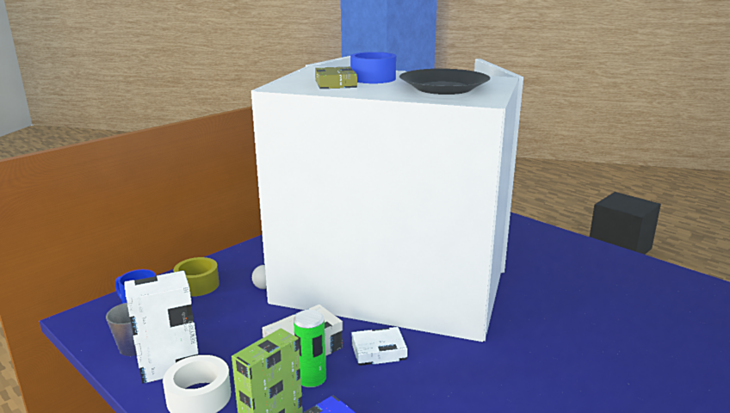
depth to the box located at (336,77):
1.16 metres.
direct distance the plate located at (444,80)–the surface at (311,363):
0.60 metres.
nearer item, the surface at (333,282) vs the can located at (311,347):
The can located at (311,347).
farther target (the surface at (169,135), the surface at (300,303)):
The surface at (169,135).
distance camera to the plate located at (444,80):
1.21 metres.
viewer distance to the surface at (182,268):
1.41 metres.
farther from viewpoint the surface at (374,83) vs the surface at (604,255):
The surface at (604,255).
